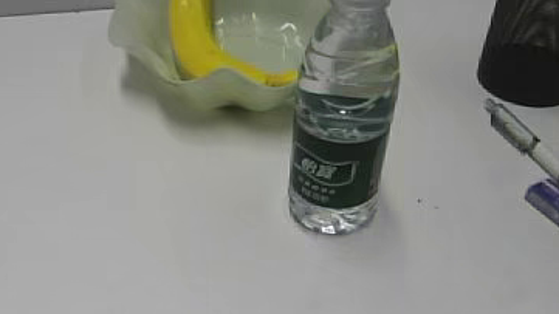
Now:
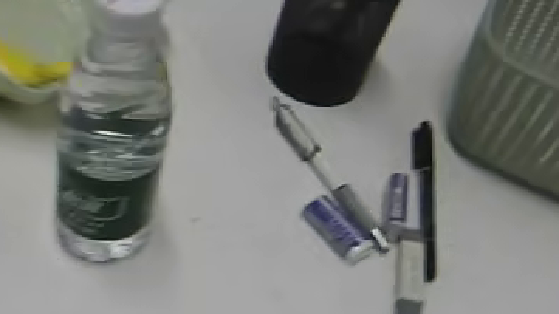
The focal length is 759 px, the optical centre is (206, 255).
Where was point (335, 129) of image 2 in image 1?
[552, 126]
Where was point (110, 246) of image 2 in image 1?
[340, 218]
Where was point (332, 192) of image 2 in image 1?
[555, 177]
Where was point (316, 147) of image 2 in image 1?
[535, 138]
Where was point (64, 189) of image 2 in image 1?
[299, 159]
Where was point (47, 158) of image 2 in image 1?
[278, 152]
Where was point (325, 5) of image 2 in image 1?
[538, 7]
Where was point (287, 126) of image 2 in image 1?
[503, 122]
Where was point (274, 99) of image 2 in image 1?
[489, 101]
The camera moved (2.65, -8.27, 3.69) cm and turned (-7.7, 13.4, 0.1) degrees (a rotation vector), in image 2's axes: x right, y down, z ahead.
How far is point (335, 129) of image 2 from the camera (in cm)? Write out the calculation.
In image 1: (552, 126)
Lens distortion: small
Without the rotation = (552, 126) rotated by (7.7, -13.4, -0.1) degrees = (362, 31)
Disparity in y = 31 − 129 = -98 px
Pixels from centre = 31 − 255 = -224 px
Depth = (focal length × move down − pixels from centre × move ahead) / disparity = (759 × (-8.27) − (-224) × 3.69) / (-98) = (-6276.93 − (-826.56)) / (-98) = -5450.37 / (-98) = 55.6 cm
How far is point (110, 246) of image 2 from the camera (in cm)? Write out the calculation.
In image 1: (340, 218)
Lens distortion: small
Without the rotation = (340, 218) rotated by (7.7, -13.4, -0.1) degrees = (161, 115)
Disparity in y = 115 − 246 = -131 px
Pixels from centre = 115 − 255 = -140 px
Depth = (focal length × move down − pixels from centre × move ahead) / disparity = (759 × (-8.27) − (-140) × 3.69) / (-131) = (-6276.93 − (-516.6)) / (-131) = -5760.33 / (-131) = 44.0 cm
